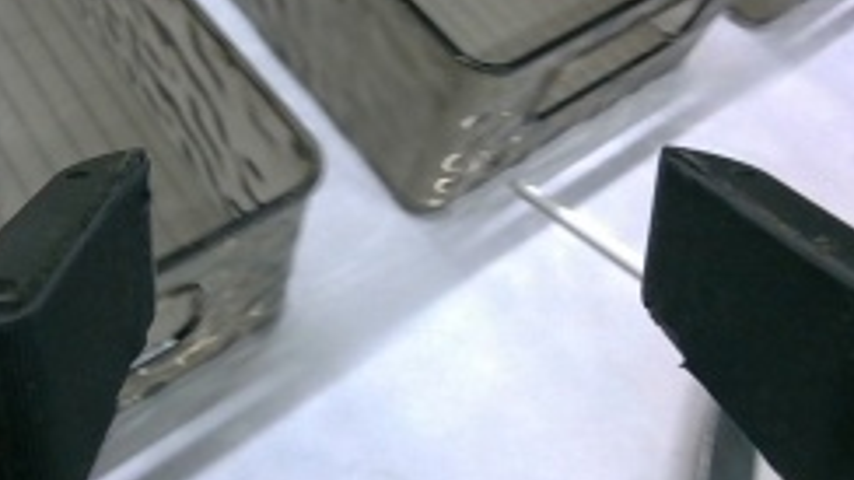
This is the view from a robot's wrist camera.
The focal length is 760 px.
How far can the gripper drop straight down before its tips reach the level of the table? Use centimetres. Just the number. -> 12.1
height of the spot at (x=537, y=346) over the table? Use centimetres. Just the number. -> 0.0
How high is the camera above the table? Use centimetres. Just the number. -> 21.6
